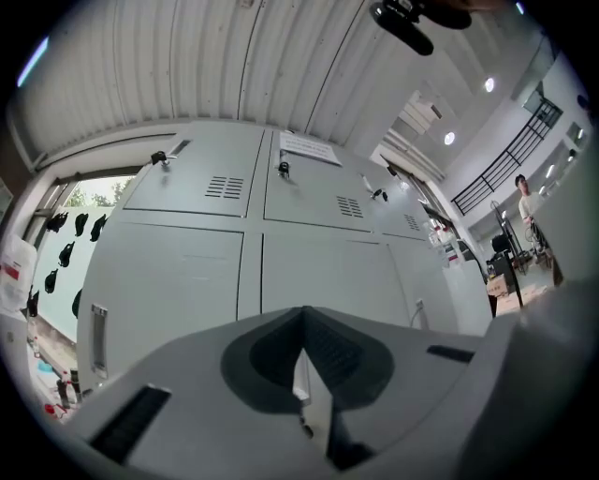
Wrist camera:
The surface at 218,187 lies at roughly 24.6 cm from the camera.
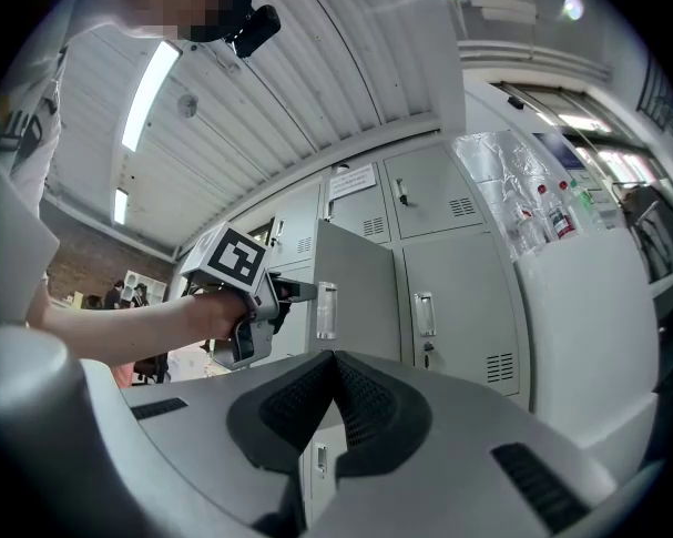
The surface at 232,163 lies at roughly 154.7 cm from the camera.
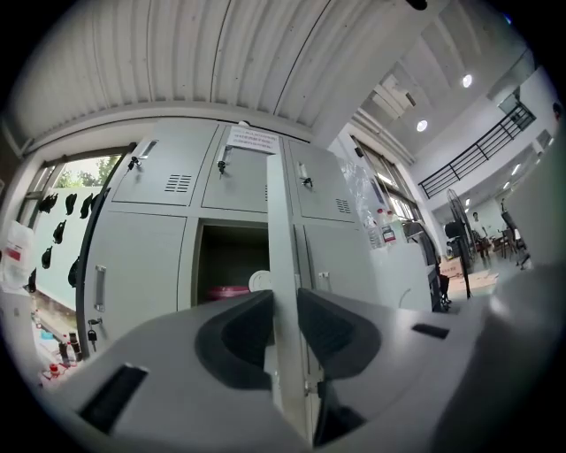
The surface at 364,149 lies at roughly 348.1 cm from the camera.
